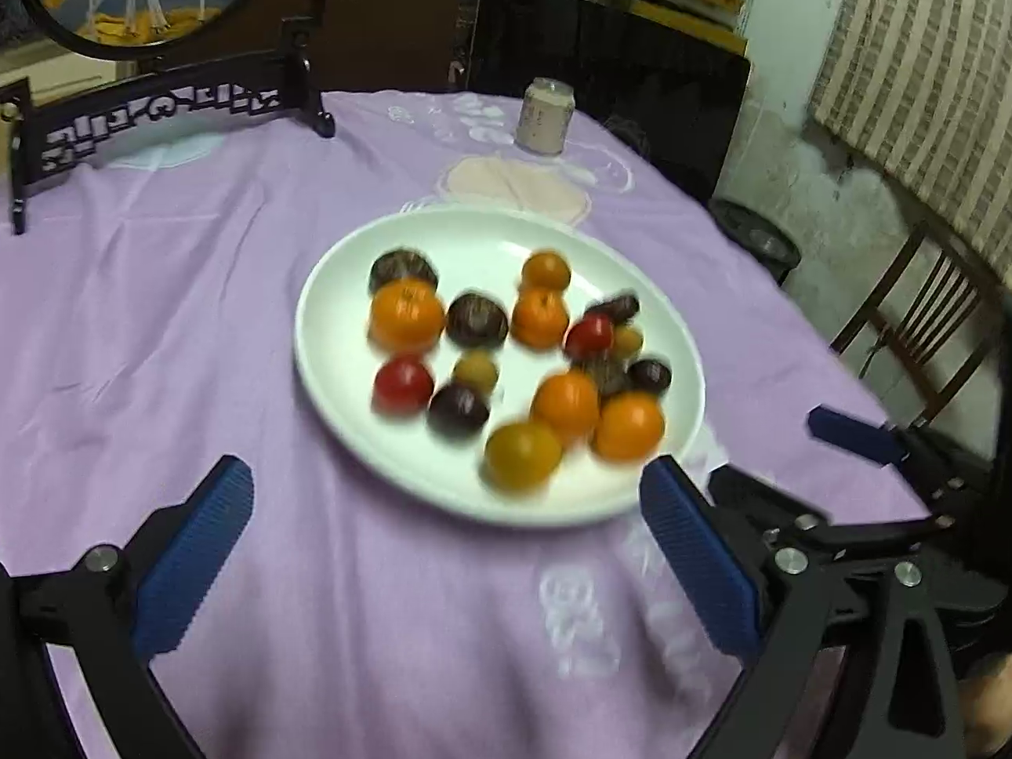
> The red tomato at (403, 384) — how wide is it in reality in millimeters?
about 31 millimetres
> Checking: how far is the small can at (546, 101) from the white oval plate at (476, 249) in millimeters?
about 288 millimetres
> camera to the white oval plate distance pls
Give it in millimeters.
about 373 millimetres
